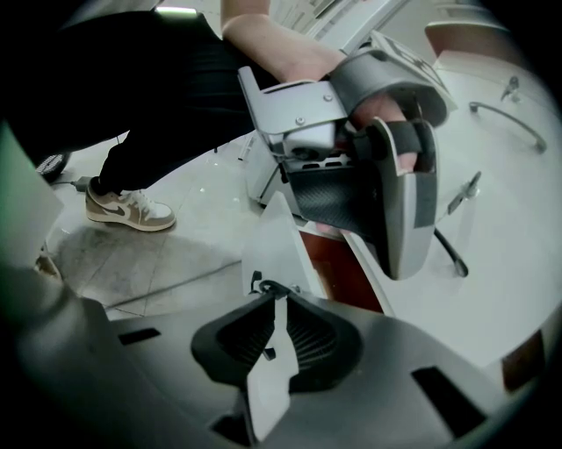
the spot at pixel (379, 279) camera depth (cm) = 14
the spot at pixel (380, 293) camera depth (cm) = 13
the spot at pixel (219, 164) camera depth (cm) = 71
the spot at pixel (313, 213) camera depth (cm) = 12
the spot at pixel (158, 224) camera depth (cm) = 27
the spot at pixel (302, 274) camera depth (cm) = 11
